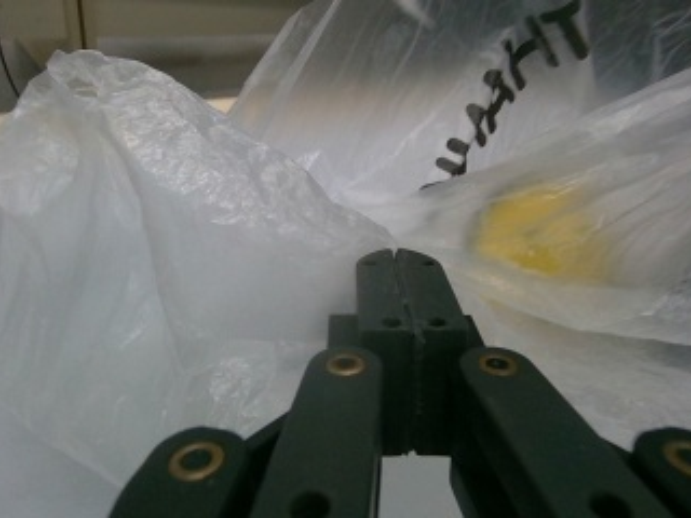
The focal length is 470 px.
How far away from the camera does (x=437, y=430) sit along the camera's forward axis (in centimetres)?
8.0

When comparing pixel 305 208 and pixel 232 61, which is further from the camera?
pixel 232 61

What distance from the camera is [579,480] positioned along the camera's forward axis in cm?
4.9

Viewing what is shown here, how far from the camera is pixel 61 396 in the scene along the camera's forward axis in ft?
0.43

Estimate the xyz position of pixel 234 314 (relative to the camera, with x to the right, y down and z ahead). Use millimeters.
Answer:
(-32, 16, 135)

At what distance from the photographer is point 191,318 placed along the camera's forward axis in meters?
0.14

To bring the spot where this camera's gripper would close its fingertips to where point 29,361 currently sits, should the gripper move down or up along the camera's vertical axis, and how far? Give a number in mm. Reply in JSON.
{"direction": "down", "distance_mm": 22}

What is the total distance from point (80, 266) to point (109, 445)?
52mm

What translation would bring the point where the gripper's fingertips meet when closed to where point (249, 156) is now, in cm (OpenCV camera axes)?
(-4.0, -3.9, 3.1)

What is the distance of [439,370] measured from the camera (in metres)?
0.08

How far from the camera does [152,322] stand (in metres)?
0.14

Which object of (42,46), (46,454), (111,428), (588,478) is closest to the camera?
(588,478)

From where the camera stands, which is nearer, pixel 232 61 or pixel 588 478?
pixel 588 478

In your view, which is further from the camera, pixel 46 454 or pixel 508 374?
pixel 46 454

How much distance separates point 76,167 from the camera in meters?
0.14

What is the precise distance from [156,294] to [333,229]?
0.182 ft

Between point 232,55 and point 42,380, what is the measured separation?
6.788ft

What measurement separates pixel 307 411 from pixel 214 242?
0.285 ft

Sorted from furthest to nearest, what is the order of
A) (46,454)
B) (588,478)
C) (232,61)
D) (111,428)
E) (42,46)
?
1. (232,61)
2. (42,46)
3. (46,454)
4. (111,428)
5. (588,478)

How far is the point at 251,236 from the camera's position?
5.36 inches

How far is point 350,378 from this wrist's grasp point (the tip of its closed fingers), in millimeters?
49

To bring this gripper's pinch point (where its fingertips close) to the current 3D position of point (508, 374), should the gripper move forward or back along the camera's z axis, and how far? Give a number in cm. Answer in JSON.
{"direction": "back", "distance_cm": 4.6}

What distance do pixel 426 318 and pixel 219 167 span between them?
0.09 meters

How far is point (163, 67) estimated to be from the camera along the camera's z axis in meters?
1.72

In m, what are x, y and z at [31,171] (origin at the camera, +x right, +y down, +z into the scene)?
(-0.094, -0.026, 0.141)

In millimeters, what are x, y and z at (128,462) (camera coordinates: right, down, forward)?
(-57, 54, 124)

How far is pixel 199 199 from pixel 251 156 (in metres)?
0.02
